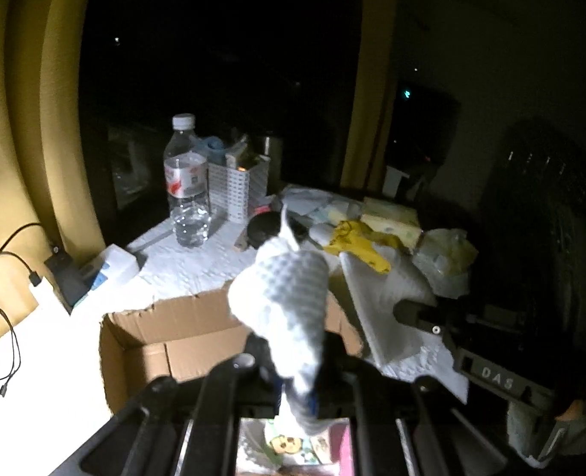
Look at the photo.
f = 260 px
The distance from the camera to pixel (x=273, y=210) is 51.7 cm.
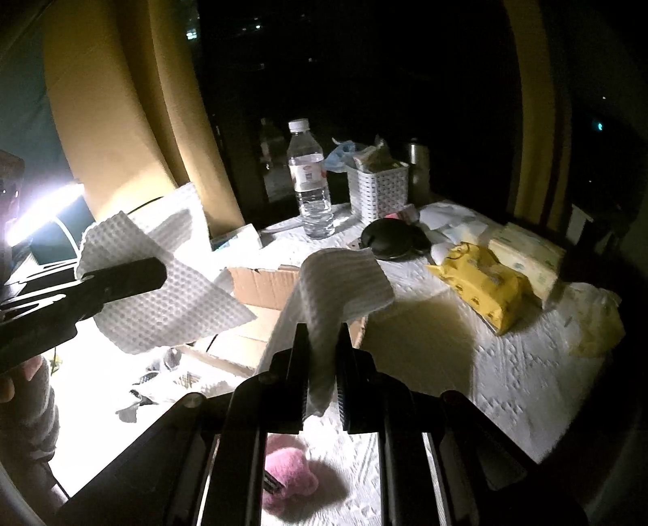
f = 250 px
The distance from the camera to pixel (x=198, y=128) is 32.6 cm.
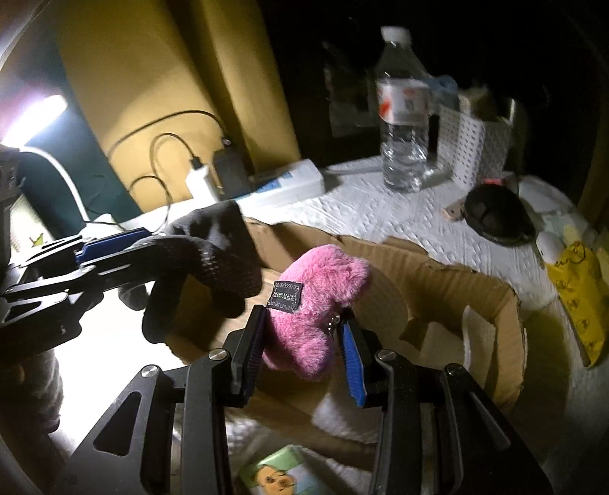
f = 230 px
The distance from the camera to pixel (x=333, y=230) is 27.3 cm.
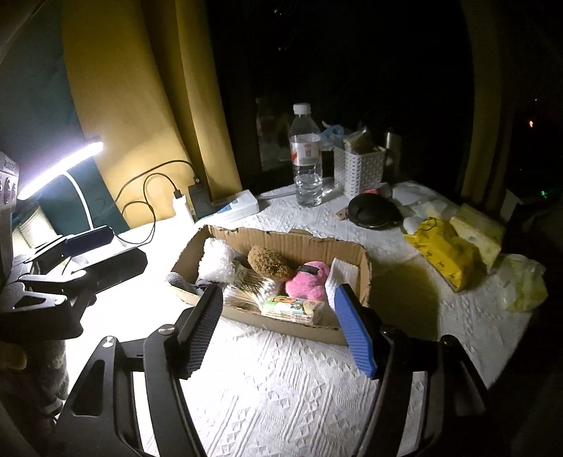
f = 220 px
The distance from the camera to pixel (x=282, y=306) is 23.8 cm.
